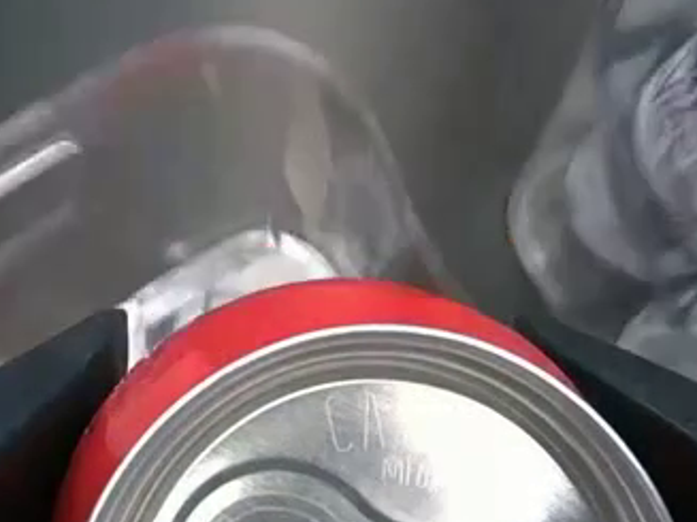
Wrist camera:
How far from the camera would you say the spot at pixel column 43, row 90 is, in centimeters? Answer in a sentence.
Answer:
In camera coordinates, the spot at pixel column 43, row 90 has a depth of 23.6cm.
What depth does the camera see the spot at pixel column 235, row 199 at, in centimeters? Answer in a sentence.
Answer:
Measured from the camera, the spot at pixel column 235, row 199 is 23.2cm away.
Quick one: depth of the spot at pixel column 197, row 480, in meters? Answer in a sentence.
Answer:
The spot at pixel column 197, row 480 is at a depth of 0.062m.
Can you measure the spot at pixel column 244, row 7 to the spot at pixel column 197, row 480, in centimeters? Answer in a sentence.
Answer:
Taking depth into account, the spot at pixel column 244, row 7 and the spot at pixel column 197, row 480 are 21.6cm apart.
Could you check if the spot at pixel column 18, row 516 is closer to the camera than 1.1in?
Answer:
no
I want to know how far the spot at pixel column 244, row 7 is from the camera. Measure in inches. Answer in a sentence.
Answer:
The spot at pixel column 244, row 7 lies at roughly 9.7in from the camera.
